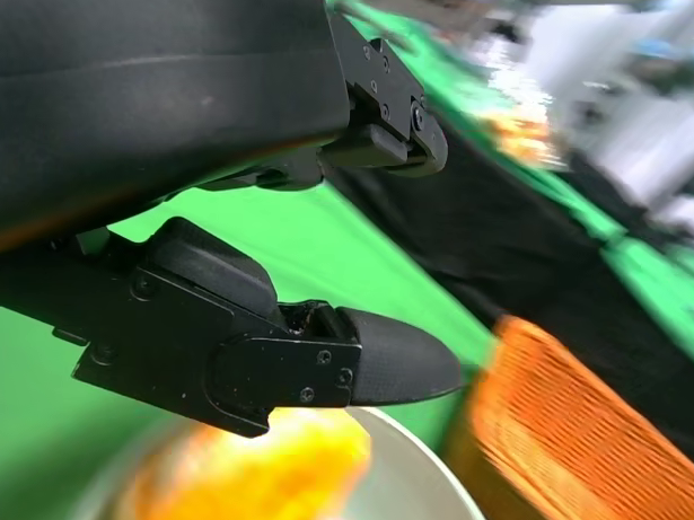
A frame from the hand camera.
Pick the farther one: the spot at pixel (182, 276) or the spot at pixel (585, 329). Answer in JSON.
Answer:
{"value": "spot at pixel (585, 329)"}
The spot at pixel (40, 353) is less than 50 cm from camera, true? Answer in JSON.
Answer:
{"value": true}
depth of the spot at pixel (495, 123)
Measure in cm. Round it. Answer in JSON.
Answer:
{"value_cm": 83}
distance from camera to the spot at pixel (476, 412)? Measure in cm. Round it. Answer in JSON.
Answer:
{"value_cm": 31}
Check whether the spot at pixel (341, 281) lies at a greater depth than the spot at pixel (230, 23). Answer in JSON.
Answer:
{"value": true}
